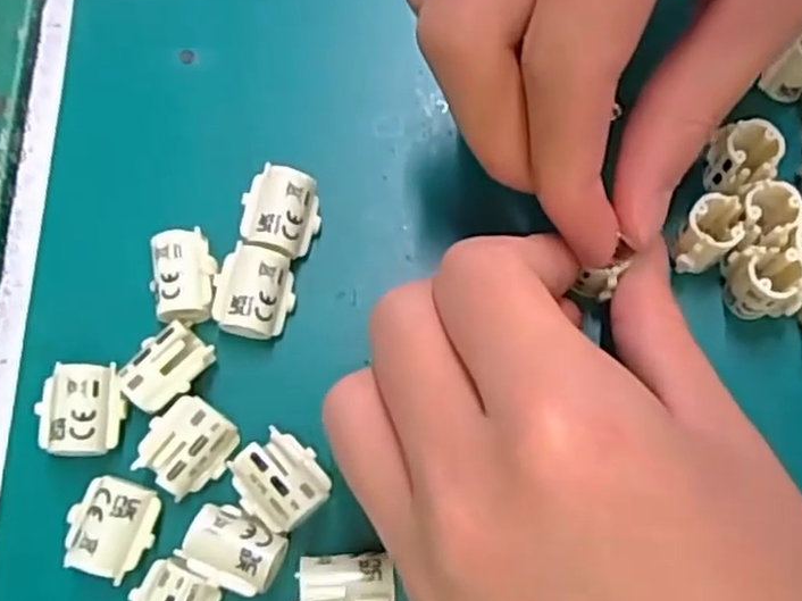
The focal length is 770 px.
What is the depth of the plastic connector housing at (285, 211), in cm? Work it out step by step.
Edge pixels: (296, 169), (265, 247)
True size ≈ 2.3 cm
Size in pixels = sqrt((296 - 265)^2 + (247 - 169)^2) = 84 px
Distance from the camera = focal length * true size / size in pixels = 770 * 2.3 / 84 = 21.1 cm
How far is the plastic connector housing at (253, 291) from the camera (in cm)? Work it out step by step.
Edge pixels: (253, 245), (253, 340)
True size ≈ 2.5 cm
Size in pixels = 340 - 245 = 95 px
Distance from the camera = focal length * true size / size in pixels = 770 * 2.5 / 95 = 20.3 cm
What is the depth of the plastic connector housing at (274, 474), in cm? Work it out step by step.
Edge pixels: (247, 445), (308, 518)
True size ≈ 2.3 cm
Size in pixels = sqrt((308 - 247)^2 + (518 - 445)^2) = 95 px
Distance from the camera = focal length * true size / size in pixels = 770 * 2.3 / 95 = 18.6 cm
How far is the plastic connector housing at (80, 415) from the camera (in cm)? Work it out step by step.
Edge pixels: (80, 363), (80, 457)
True size ≈ 2.4 cm
Size in pixels = 457 - 363 = 94 px
Distance from the camera = focal length * true size / size in pixels = 770 * 2.4 / 94 = 19.7 cm
